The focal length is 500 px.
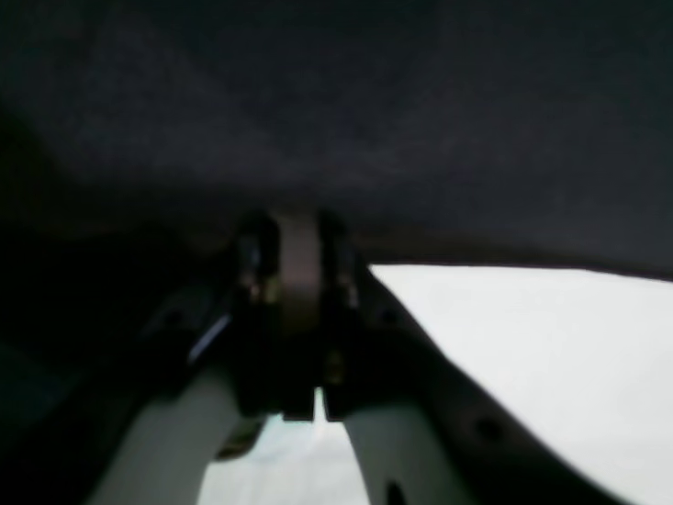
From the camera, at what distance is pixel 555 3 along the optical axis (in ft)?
0.722

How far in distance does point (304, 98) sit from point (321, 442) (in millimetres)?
135

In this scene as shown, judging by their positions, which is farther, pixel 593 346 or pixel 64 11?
pixel 593 346

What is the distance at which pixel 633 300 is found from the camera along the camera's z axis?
9.54 inches

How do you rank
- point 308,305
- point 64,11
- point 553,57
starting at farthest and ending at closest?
point 553,57 > point 64,11 > point 308,305

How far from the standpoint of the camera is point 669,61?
240 millimetres

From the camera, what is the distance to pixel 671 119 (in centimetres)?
24.2

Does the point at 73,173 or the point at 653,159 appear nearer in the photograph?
the point at 73,173

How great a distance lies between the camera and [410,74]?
203 mm

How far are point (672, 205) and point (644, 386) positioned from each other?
0.085 metres

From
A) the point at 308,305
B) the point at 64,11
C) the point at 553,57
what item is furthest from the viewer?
the point at 553,57

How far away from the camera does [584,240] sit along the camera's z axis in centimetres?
23.2

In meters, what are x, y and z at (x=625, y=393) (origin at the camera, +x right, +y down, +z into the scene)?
(0.133, 0.066, 0.244)

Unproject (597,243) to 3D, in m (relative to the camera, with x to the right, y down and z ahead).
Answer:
(0.115, -0.004, 0.234)

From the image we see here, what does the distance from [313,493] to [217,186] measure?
12.8 cm

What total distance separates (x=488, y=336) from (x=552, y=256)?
0.045 meters

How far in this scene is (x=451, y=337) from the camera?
0.705 feet

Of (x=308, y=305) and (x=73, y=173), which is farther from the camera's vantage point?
(x=73, y=173)

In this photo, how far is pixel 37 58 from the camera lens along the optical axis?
0.161 metres

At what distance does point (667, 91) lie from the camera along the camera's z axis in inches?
9.47

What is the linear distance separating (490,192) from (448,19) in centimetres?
7.1

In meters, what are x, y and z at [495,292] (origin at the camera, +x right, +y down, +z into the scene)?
(0.067, 0.017, 0.221)

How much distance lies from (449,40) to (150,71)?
11.7cm
